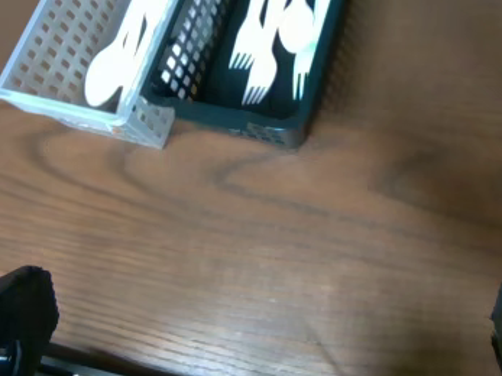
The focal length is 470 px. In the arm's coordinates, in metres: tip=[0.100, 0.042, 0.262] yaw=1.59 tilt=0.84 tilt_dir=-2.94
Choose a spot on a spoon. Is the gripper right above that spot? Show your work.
Spoon: at (295, 31)
Where the gripper would land: (344, 324)
Offset right in the image: about -0.030 m
Offset up in the image: about 0.248 m
Image right, in the arm's axes = (cos(yaw), sin(yaw)) = (cos(1.59), sin(1.59)) = (-0.019, 1.000)
Image up, in the arm's axes = (-sin(yaw), cos(yaw)) = (-1.000, -0.019)
Move = offset right * image right + offset up * image up = -0.030 * (-0.019, 1.000) + 0.248 * (-1.000, -0.019) = (-0.247, -0.035) m
New position = tip + move = (0.100, 0.042) + (-0.247, -0.035) = (-0.147, 0.007) m
Distance to move = sqrt((-0.247)^2 + (-0.035)^2) = 0.249 m
Lined up (within 0.02 m)? 0.249 >= 0.02, so no
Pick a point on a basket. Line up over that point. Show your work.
Basket: at (196, 87)
Where the gripper would land: (344, 324)
Offset right in the image: about -0.118 m
Offset up in the image: about 0.194 m
Image right, in the arm's axes = (cos(yaw), sin(yaw)) = (cos(1.59), sin(1.59)) = (-0.019, 1.000)
Image up, in the arm's axes = (-sin(yaw), cos(yaw)) = (-1.000, -0.019)
Move = offset right * image right + offset up * image up = -0.118 * (-0.019, 1.000) + 0.194 * (-1.000, -0.019) = (-0.192, -0.122) m
New position = tip + move = (0.100, 0.042) + (-0.192, -0.122) = (-0.092, -0.080) m
Distance to move = sqrt((-0.192)^2 + (-0.122)^2) = 0.227 m
Lined up before the move (within 0.02 m)? 0.227 >= 0.02, so no
